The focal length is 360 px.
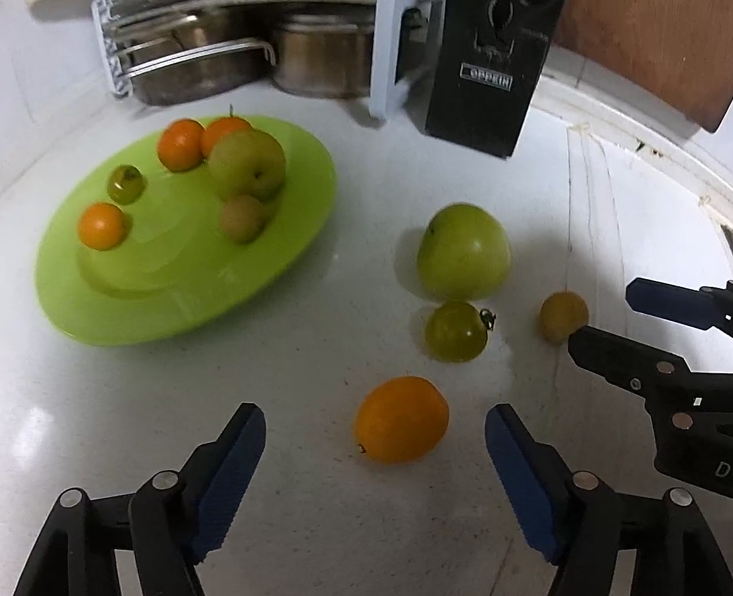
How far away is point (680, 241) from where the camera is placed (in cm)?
25.3

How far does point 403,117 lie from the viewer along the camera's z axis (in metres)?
0.316

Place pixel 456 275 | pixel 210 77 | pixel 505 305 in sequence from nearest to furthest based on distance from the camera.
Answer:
pixel 456 275 < pixel 505 305 < pixel 210 77

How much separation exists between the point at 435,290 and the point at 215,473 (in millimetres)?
129

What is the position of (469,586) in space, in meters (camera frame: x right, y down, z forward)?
(0.041, 0.116, 0.107)

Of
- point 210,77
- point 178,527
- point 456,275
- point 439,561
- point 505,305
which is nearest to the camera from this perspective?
point 178,527

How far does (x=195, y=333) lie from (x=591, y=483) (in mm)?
177

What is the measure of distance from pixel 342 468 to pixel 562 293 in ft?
0.459

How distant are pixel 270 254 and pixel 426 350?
3.63 inches

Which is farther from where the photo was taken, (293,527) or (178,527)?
(293,527)

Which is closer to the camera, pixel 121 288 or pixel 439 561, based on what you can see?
pixel 439 561

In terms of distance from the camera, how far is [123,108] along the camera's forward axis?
0.349 meters

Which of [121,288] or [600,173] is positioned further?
[600,173]

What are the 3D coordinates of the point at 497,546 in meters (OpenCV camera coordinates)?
(0.054, 0.103, 0.117)

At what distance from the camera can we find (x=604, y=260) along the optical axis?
0.724 ft

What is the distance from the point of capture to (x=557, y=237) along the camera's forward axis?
23.0cm

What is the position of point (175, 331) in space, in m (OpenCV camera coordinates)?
(-0.088, 0.015, 0.149)

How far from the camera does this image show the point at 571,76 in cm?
33.3

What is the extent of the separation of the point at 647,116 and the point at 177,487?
54.7 centimetres

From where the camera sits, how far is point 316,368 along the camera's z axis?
0.536 ft

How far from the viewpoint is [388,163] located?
0.264 metres

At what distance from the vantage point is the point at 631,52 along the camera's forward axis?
0.807ft

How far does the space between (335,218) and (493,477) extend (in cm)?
17.2
